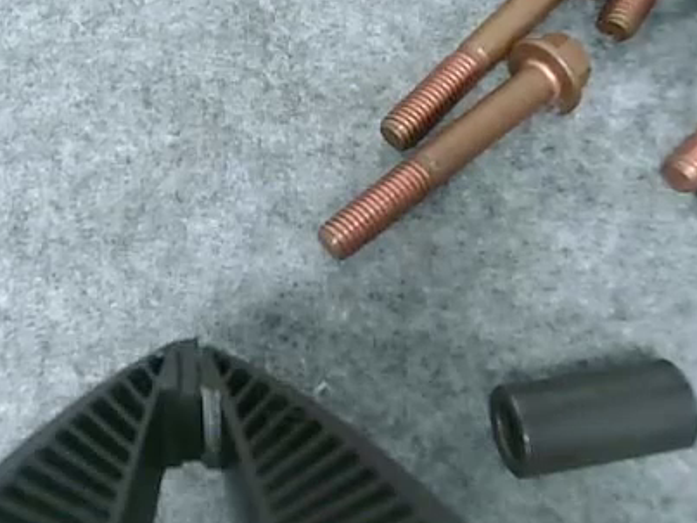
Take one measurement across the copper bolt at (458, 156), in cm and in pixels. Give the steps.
Actual span ≈ 7.1 cm
Edges: (356, 252), (580, 44)
Apparent span = √((580 − 356)² + (252 − 44)²) = 306 px
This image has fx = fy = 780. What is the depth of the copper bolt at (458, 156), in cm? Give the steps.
Distance from the camera = focal length × actual span / apparent span = 780 × 7.1 / 306 = 18.1 cm
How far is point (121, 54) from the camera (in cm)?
20.5
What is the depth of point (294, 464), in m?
0.100
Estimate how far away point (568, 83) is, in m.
0.179
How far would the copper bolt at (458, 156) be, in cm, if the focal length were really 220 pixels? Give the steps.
Distance from the camera = focal length × actual span / apparent span = 220 × 7.1 / 306 = 5.1 cm
